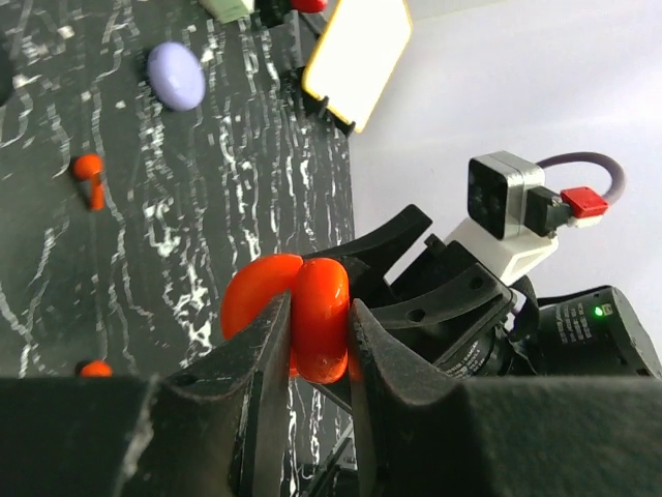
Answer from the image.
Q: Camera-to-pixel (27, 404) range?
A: 3.2cm
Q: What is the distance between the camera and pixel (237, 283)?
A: 15.5cm
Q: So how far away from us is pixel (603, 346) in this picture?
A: 22.5cm
